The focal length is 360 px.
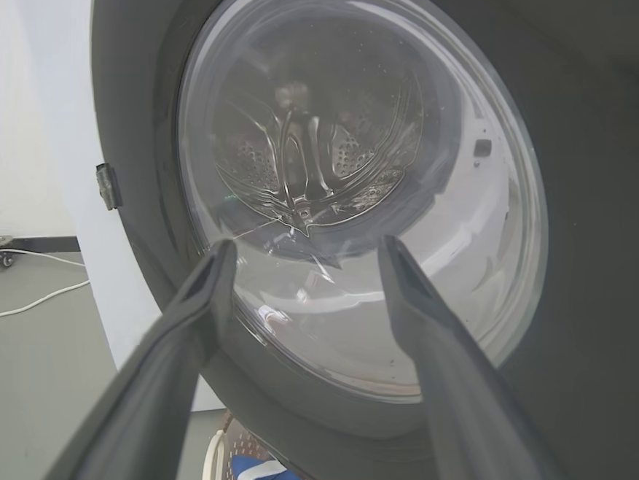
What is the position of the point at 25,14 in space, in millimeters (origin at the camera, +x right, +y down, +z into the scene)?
(-270, -206, 309)

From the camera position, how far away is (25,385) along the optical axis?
0.678m

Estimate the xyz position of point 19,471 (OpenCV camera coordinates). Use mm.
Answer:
(-463, 358, 546)

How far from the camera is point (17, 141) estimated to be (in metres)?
0.871

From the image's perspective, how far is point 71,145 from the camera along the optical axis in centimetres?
37.0

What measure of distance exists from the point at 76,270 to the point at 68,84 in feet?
2.662

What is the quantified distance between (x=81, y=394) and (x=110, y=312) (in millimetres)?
303

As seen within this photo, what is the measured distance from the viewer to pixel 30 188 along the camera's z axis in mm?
939

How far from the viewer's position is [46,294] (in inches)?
35.41

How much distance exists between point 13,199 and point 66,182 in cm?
78.1

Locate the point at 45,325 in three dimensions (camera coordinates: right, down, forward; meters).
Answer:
(-0.622, 0.194, 0.811)

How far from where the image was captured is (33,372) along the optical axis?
0.704 m

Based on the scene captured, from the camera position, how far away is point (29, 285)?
926mm

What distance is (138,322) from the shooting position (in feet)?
1.643

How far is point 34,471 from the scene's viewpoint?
0.548m

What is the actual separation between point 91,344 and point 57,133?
1.872ft
